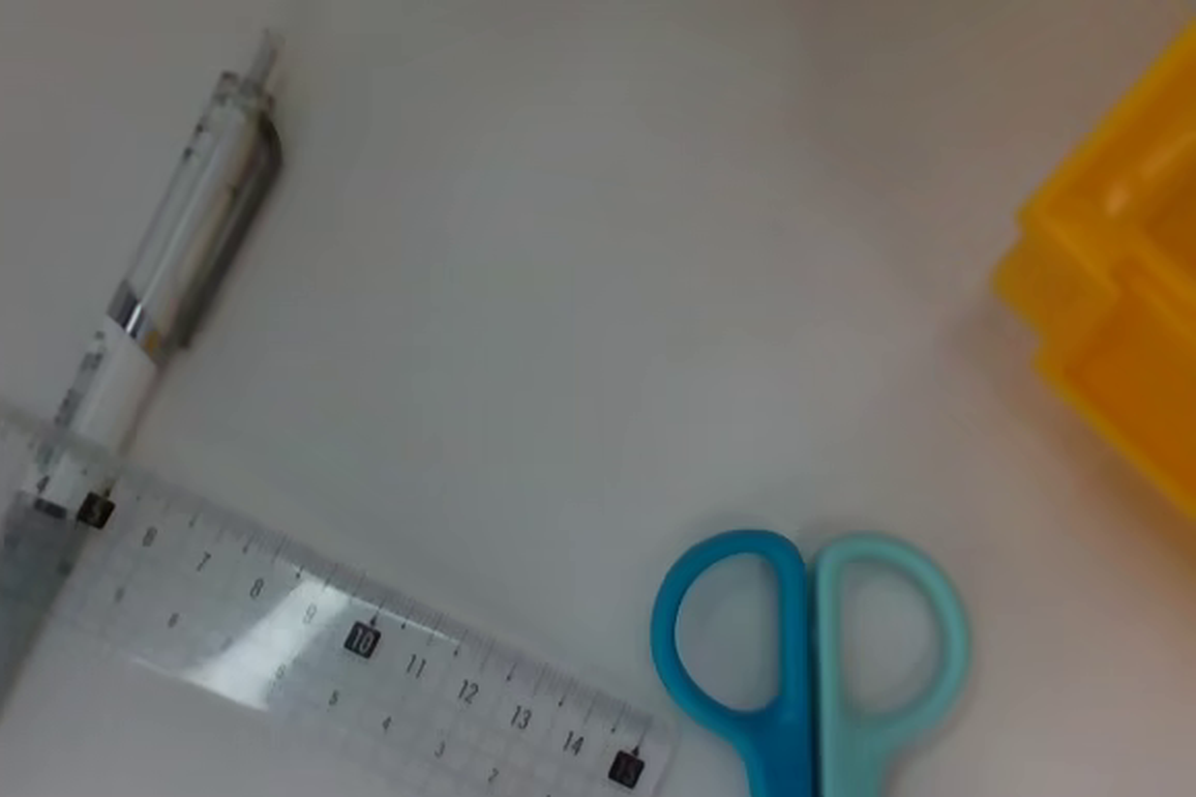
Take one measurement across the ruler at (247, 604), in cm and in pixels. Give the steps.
Physical size ≈ 2.8 cm
Edges: (206, 691), (280, 536)
Apparent size = sqrt((280 - 206)^2 + (691 - 536)^2) = 172 px
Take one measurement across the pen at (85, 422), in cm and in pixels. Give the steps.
Physical size ≈ 1.2 cm
Edges: (57, 408), (124, 442)
Apparent size = sqrt((124 - 57)^2 + (442 - 408)^2) = 75 px
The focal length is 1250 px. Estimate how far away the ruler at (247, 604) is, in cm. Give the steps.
Distance from the camera = focal length * physical size / apparent size = 1250 * 2.8 / 172 = 20.3 cm
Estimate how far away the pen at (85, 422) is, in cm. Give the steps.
Distance from the camera = focal length * physical size / apparent size = 1250 * 1.2 / 75 = 20.0 cm
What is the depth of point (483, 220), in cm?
22.7
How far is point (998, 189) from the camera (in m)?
0.22
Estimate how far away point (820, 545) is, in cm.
21.3
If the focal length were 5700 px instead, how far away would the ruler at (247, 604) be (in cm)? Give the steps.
Distance from the camera = focal length * physical size / apparent size = 5700 * 2.8 / 172 = 92.8 cm
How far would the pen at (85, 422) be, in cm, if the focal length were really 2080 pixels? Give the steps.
Distance from the camera = focal length * physical size / apparent size = 2080 * 1.2 / 75 = 33.3 cm
